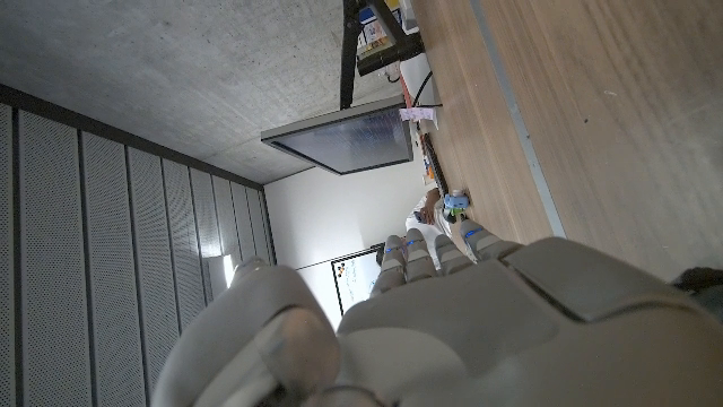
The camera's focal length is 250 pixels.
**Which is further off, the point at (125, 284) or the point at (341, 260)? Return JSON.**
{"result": "point at (341, 260)"}

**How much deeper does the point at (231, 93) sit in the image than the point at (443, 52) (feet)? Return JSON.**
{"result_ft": 3.2}

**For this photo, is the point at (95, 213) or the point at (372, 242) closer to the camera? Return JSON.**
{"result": "point at (95, 213)"}

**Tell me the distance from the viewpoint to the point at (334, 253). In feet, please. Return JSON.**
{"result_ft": 8.1}

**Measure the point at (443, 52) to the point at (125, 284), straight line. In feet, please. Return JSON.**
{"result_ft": 5.5}

